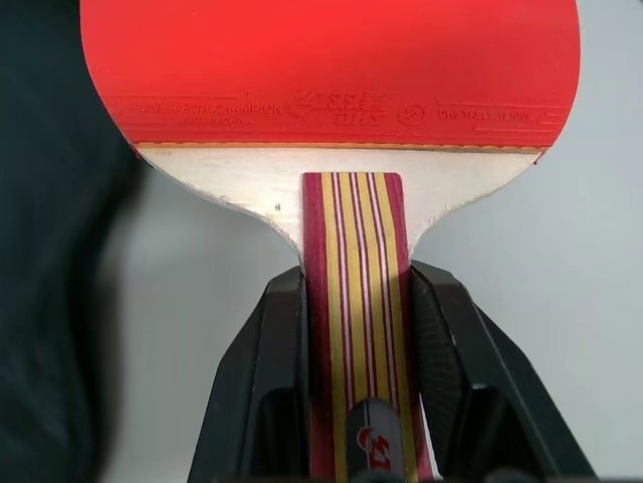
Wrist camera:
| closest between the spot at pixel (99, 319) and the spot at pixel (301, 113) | spot at pixel (301, 113) |
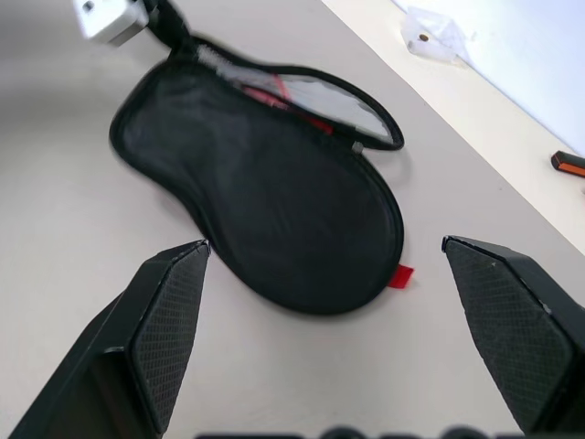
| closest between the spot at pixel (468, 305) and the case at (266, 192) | spot at pixel (468, 305) |
